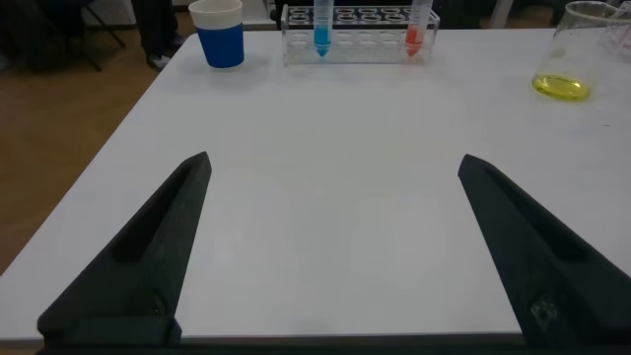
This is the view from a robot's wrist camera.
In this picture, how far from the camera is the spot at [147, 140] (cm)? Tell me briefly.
37.5 centimeters or so.

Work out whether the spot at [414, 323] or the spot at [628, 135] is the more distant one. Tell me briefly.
The spot at [628, 135] is more distant.

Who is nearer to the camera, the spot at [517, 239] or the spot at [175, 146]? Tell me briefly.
The spot at [517, 239] is nearer.

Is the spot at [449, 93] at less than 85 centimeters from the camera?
yes

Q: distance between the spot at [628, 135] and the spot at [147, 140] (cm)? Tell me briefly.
Around 56.8 centimeters.

